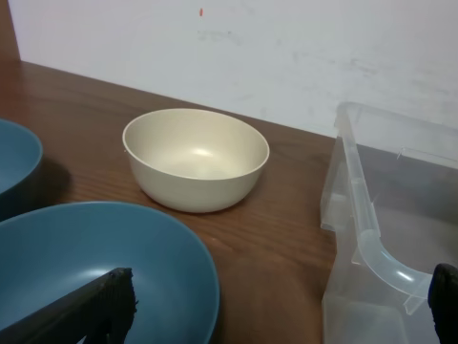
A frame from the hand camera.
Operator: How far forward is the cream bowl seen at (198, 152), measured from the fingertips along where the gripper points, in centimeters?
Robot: 33.6
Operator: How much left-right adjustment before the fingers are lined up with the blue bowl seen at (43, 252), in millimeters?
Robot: left: 182
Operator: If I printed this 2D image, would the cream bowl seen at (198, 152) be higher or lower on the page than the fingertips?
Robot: higher
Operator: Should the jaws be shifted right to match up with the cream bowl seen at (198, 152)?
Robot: no
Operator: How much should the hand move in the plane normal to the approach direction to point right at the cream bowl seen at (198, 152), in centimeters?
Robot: left: 10.9, down: 9.5
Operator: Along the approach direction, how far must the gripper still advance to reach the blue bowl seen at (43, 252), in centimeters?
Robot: 11.7
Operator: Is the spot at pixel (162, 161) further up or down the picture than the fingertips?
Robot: up
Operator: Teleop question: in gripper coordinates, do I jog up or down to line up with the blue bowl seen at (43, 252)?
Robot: down
